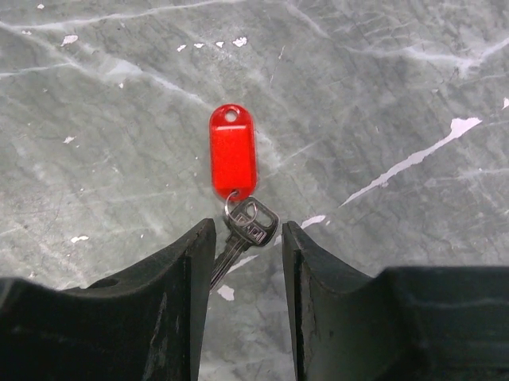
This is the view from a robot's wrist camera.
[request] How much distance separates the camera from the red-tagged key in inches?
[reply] Approximately 6.1 in.
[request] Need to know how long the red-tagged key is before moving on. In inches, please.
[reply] Around 1.9 in, longest side.
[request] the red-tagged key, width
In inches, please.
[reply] 0.8 in, roughly.
